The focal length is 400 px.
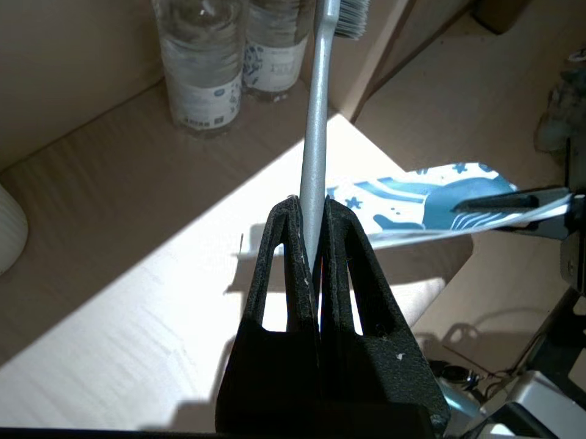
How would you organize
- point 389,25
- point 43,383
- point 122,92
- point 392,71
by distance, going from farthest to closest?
point 392,71 → point 122,92 → point 389,25 → point 43,383

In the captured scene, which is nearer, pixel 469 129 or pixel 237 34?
pixel 237 34

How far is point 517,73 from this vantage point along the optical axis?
1.618 metres

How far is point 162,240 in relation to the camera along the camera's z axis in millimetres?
350

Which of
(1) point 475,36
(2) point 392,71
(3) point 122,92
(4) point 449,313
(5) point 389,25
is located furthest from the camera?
(1) point 475,36

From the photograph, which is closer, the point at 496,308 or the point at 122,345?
the point at 122,345

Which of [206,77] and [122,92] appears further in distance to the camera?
[122,92]

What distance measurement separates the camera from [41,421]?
0.276 meters

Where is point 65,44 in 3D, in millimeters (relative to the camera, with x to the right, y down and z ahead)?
(-182, -140, 310)

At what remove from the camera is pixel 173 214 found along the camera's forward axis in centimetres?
36.2

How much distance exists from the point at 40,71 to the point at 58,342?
0.216 meters

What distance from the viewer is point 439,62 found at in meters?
1.563

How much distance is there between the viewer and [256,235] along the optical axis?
0.368 m

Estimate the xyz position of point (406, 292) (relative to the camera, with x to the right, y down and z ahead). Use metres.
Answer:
(0.105, 0.068, 0.372)

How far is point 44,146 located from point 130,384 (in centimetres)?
23.8

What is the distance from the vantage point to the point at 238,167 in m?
0.396

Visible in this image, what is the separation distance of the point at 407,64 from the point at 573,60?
72.1 cm

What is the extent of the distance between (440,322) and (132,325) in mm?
1019

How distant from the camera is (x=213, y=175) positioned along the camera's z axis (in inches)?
15.24

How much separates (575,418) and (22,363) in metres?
0.590

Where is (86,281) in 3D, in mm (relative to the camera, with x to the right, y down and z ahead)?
(-173, 52, 324)

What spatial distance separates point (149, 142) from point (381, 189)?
23.1 centimetres

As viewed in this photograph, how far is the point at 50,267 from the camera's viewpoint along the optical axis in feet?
1.062
